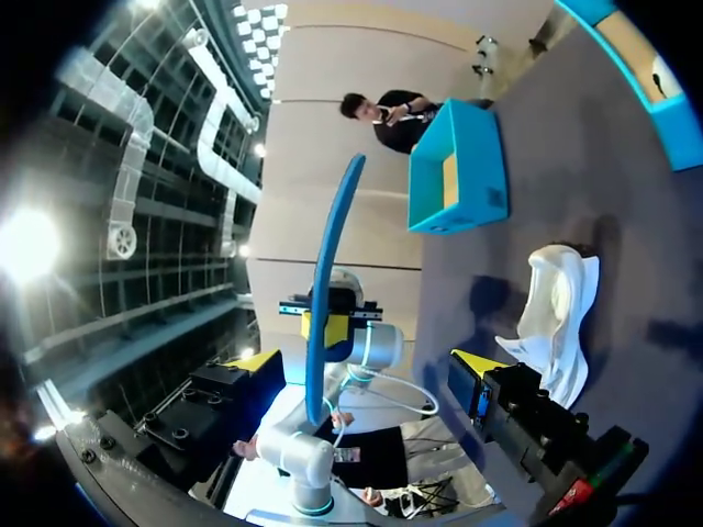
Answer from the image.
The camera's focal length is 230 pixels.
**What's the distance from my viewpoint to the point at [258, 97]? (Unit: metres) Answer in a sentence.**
Its depth is about 4.20 m.

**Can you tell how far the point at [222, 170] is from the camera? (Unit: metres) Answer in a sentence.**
The point at [222, 170] sits about 4.23 m away.

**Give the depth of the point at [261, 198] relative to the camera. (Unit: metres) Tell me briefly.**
About 1.77 m from the camera.

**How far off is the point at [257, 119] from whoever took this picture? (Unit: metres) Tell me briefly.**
About 4.64 m.

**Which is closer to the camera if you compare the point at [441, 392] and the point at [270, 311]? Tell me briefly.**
Going with the point at [441, 392].

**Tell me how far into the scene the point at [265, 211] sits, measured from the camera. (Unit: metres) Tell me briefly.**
Depth: 1.75 m.

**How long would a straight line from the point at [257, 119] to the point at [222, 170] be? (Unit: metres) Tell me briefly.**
approx 1.79 m

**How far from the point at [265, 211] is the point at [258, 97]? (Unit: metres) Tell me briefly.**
Looks like 5.02 m.

